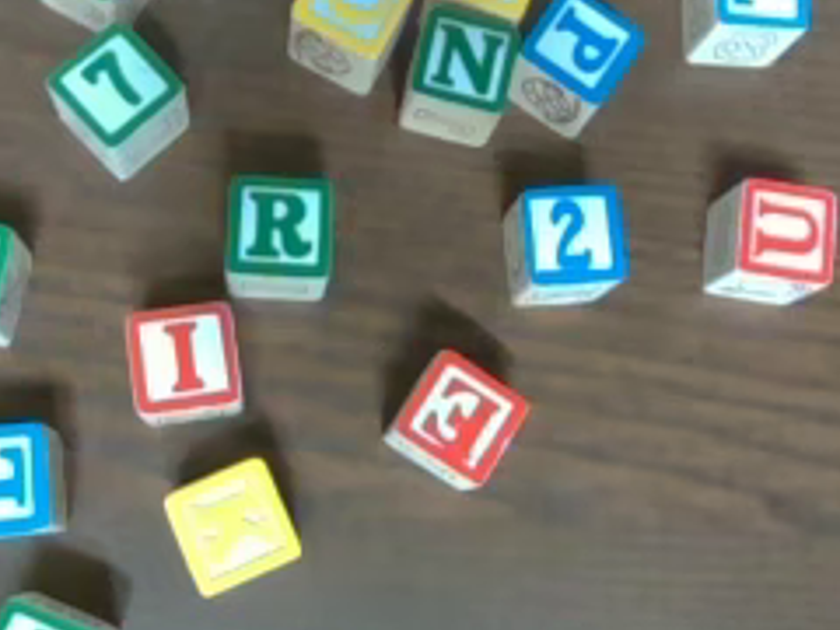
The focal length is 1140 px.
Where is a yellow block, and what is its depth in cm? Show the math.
Position in the image: (229, 512)
Endpoints: (180, 549), (283, 504)
Apparent size = √((283 − 180)² + (549 − 504)²) = 112 px
Real size ≈ 3.1 cm
Distance = focal length × real size ÷ apparent size = 1140 × 3.1 ÷ 112 = 31.6 cm
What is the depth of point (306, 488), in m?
0.348
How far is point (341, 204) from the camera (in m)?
0.363
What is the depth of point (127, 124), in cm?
33.0
